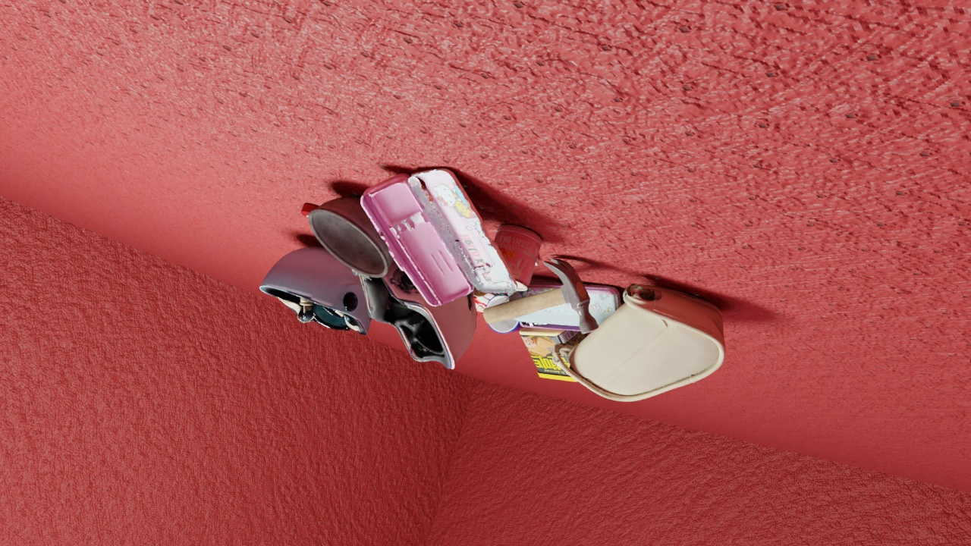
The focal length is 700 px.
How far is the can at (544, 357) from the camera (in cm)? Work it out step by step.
Opposite edges: (518, 331), (578, 331)
True size ≈ 11.1 cm
Size in pixels = 578 − 518 = 60 px
Distance = focal length × true size / size in pixels = 700 × 11.1 / 60 = 129.5 cm
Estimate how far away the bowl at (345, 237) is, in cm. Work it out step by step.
Opposite edges: (329, 200), (374, 277)
True size ≈ 13.6 cm
Size in pixels = √((374 − 329)² + (277 − 200)²) = 89 px
Distance = focal length × true size / size in pixels = 700 × 13.6 / 89 = 107.0 cm
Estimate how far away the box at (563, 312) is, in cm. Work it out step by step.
Opposite edges: (522, 295), (620, 302)
True size ≈ 16.9 cm
Size in pixels = √((620 − 522)² + (302 − 295)²) = 98 px
Distance = focal length × true size / size in pixels = 700 × 16.9 / 98 = 120.7 cm
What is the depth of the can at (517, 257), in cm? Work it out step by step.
Opposite edges: (517, 225), (517, 291)
True size ≈ 9.3 cm
Size in pixels = 291 − 225 = 66 px
Distance = focal length × true size / size in pixels = 700 × 9.3 / 66 = 98.6 cm
